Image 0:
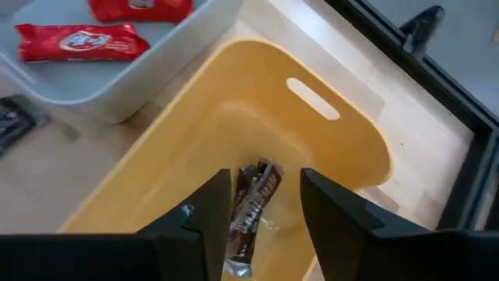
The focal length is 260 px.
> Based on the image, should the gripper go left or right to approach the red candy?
left
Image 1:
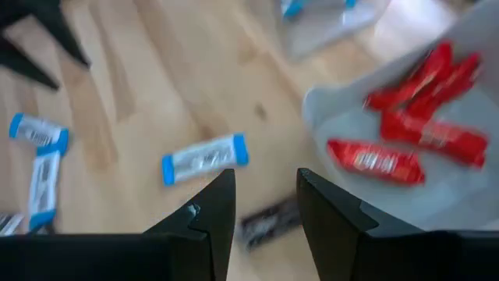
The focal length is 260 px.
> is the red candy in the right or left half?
right
